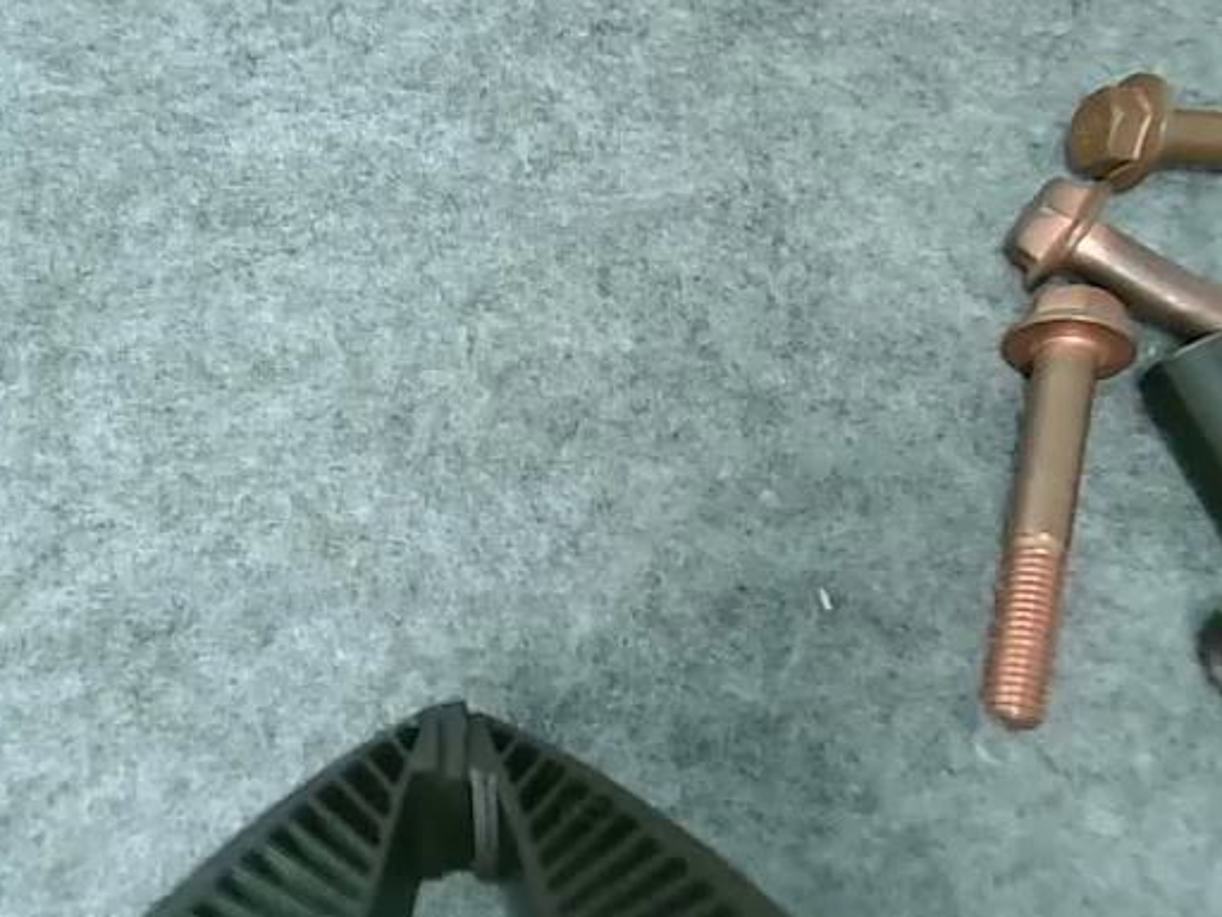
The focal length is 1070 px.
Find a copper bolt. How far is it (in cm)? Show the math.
Pixel: (1075, 337)
Edge pixels: (983, 685), (1084, 287)
Apparent span = √((1084 − 983)² + (685 − 287)²) = 411 px
Real span ≈ 7.0 cm
Distance from the camera = focal length × real span ÷ apparent span = 1070 × 7.0 ÷ 411 = 18.2 cm
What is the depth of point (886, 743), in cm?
16.9
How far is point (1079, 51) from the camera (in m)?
0.22
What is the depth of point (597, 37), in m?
0.22
